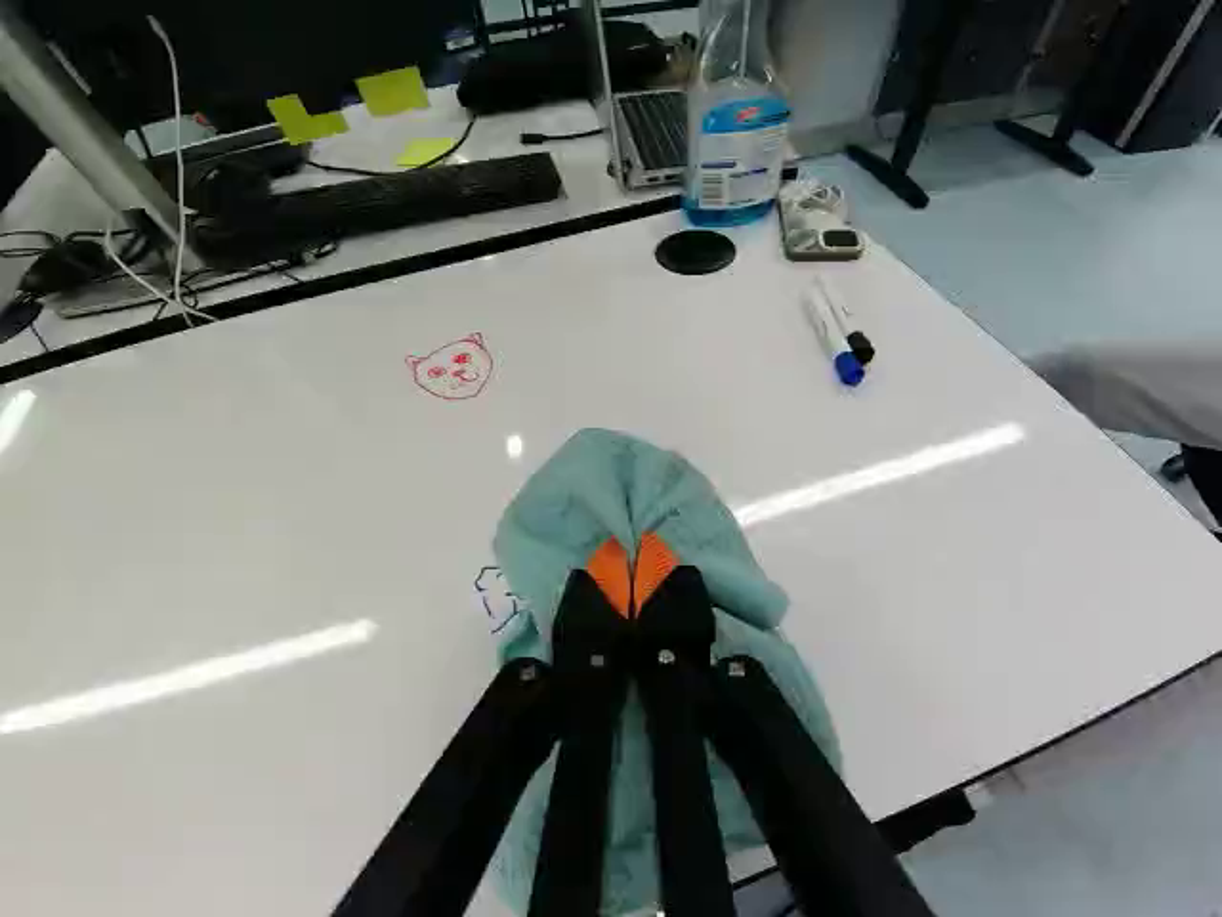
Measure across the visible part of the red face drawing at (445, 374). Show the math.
Real size ≈ 7.2 cm
Edge pixels: (417, 385), (491, 358)
Size in pixels = √((491 − 417)² + (385 − 358)²) = 79 px
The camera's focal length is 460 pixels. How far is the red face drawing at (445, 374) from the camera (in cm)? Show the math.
Distance = focal length × real size ÷ size in pixels = 460 × 7.2 ÷ 79 = 41.9 cm
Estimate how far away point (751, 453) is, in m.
0.355
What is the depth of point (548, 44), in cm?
74.7
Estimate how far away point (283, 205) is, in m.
0.568
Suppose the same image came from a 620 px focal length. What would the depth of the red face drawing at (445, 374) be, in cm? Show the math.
Distance = focal length × real size ÷ size in pixels = 620 × 7.2 ÷ 79 = 56.5 cm
